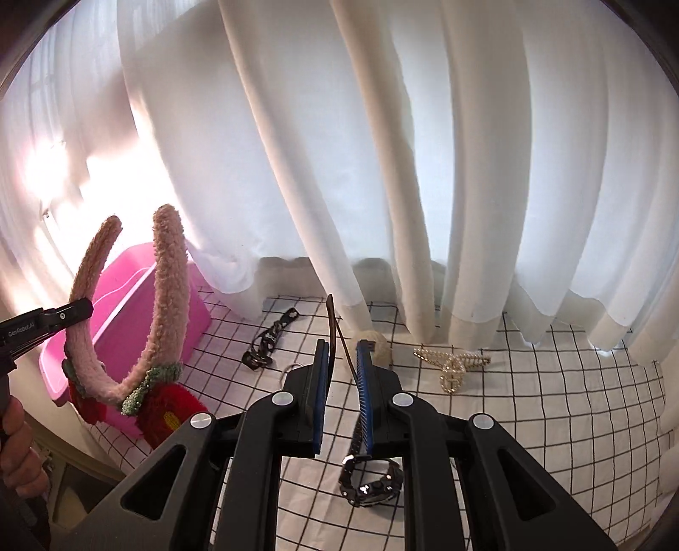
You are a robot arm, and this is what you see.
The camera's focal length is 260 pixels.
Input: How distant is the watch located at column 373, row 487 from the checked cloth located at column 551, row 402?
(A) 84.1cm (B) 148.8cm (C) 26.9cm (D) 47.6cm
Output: C
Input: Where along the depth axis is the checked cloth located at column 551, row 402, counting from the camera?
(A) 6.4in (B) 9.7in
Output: B
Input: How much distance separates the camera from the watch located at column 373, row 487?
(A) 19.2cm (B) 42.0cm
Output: A
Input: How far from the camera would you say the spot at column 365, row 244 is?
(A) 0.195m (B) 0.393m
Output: B
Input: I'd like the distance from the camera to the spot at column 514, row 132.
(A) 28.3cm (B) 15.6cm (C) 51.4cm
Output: B
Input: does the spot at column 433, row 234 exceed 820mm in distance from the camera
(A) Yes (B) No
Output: B
